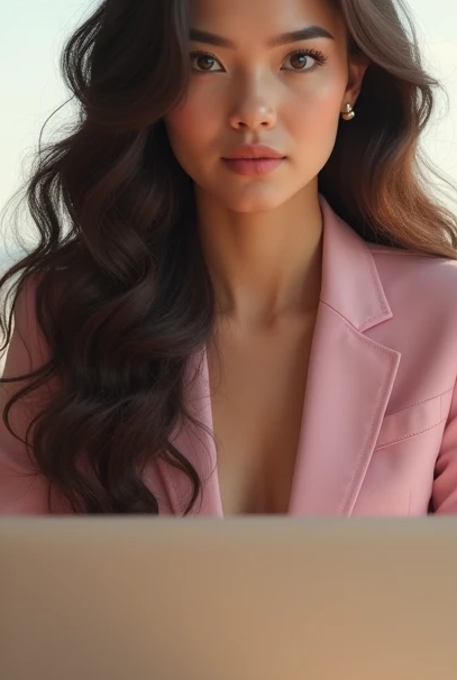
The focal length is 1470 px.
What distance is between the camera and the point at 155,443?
1536 millimetres

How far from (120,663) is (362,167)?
904 millimetres

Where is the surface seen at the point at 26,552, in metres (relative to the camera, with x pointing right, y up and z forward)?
(-0.12, -0.13, 0.88)

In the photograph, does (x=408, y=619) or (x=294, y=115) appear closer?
(x=408, y=619)

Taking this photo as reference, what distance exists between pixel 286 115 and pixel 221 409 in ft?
1.14

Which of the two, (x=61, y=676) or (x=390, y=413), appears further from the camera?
(x=390, y=413)

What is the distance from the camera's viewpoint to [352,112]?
5.36 ft

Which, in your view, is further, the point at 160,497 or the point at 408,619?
the point at 160,497

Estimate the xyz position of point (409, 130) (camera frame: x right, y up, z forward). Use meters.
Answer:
(0.20, 0.23, 1.65)

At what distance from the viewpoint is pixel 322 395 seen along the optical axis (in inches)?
60.9

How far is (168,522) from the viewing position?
2.86 ft

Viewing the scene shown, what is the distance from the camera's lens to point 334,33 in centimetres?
153

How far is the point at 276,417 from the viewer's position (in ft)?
5.31

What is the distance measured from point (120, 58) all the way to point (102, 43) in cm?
5

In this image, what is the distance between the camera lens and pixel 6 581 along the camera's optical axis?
88 centimetres

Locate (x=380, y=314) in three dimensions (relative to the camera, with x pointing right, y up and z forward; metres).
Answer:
(0.16, 0.03, 1.59)

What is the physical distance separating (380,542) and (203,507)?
67cm

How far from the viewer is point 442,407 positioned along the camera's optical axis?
1504 millimetres

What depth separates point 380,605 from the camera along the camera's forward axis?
34.3 inches

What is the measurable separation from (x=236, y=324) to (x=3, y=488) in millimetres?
336

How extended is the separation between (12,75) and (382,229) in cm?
645
